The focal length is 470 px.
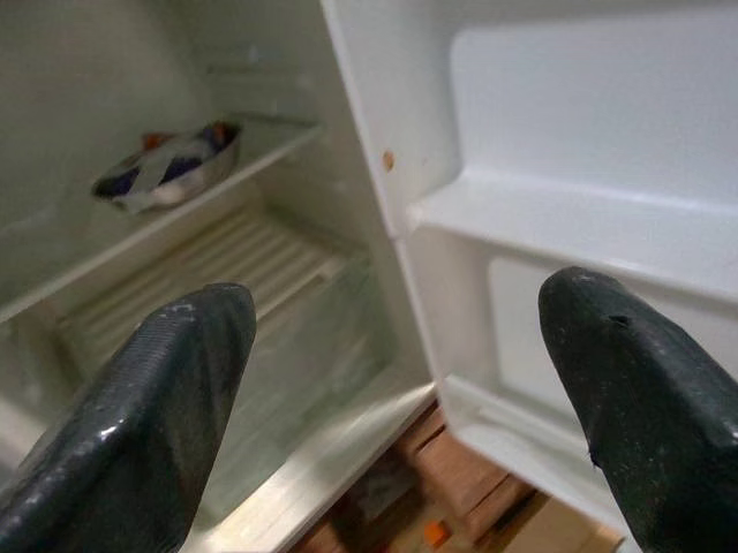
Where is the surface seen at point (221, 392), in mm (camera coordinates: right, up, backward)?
(-27, -21, -85)

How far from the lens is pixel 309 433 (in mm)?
696

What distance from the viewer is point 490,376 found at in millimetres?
549

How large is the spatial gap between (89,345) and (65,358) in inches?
1.19

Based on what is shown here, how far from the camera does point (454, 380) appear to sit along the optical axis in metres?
0.514

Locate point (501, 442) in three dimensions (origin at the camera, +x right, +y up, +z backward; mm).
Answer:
(159, -202, -572)

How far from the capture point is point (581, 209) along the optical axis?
35.3 centimetres

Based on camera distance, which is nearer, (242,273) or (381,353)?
(242,273)

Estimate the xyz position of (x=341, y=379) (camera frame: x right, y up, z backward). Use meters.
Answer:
(-0.045, -0.156, -0.718)

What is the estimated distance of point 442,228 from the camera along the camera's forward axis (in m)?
0.384

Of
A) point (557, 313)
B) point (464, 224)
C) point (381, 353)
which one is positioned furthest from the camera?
point (381, 353)

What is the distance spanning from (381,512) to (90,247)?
0.662 metres

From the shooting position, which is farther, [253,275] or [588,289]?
[253,275]

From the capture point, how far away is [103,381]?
62mm

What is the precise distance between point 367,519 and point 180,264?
547 millimetres

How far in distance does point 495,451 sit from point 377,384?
0.232 meters

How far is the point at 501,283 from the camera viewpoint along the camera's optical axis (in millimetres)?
489

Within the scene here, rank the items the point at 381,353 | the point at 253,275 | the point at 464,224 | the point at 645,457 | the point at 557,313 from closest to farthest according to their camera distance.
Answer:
the point at 645,457 < the point at 557,313 < the point at 464,224 < the point at 253,275 < the point at 381,353

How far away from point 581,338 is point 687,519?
0.101 ft

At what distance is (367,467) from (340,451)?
0.045m

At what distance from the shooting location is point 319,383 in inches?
27.04

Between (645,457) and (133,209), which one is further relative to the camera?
(133,209)

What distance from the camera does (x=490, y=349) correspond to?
0.527 metres
